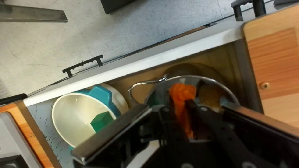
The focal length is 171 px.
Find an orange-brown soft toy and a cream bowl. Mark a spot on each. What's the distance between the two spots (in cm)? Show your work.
Orange-brown soft toy: pixel (182, 92), depth ≈ 15.2 cm
Cream bowl: pixel (70, 116), depth ≈ 32.8 cm
Offset in the image plane ≈ 18.9 cm
Depth offset = 32.8 - 15.2 = 17.6 cm
Distance = √(offset in the image plane² + depth offset²) = √(18.9² + 17.6²) = 25.8 cm
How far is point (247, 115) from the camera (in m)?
0.113
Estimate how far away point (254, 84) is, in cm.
17.6
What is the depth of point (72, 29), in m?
0.844
